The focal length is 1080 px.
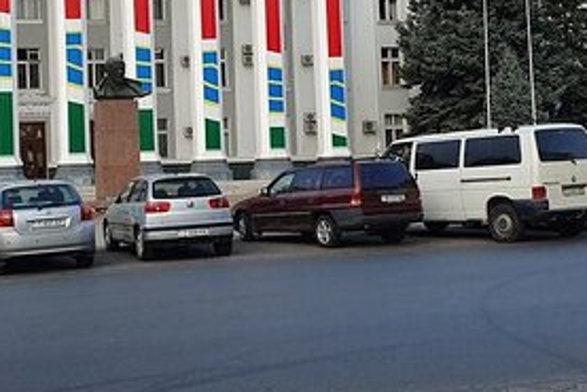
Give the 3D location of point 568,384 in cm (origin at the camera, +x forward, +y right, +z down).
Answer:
(824, 195, 133)

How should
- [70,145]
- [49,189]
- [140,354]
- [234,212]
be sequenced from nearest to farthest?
[140,354], [49,189], [234,212], [70,145]

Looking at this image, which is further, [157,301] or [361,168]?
[361,168]

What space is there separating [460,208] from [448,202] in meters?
0.31

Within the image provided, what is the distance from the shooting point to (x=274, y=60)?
51063 mm

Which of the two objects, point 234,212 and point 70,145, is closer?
point 234,212

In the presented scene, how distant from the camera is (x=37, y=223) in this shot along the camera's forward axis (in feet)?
59.6

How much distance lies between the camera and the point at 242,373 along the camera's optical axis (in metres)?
8.66

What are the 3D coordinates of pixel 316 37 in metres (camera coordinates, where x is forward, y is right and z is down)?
(52.08, 1.12, -7.64)

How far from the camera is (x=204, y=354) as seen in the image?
9541mm

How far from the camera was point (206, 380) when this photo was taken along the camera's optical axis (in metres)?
8.46

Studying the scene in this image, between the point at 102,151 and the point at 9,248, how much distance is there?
1228 cm

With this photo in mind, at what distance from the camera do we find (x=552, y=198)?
69.9 feet

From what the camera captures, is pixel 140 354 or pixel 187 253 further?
pixel 187 253

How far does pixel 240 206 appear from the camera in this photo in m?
23.7

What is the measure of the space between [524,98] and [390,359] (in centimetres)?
4051

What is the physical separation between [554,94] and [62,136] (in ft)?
72.9

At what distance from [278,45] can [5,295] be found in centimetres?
3731

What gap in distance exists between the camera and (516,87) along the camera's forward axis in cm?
4815

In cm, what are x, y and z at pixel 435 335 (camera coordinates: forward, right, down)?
(1038, 128, 127)

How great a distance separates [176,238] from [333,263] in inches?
136

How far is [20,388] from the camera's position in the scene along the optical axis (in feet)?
27.2

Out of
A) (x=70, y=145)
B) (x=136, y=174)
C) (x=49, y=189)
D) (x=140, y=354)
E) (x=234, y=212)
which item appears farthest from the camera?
(x=70, y=145)
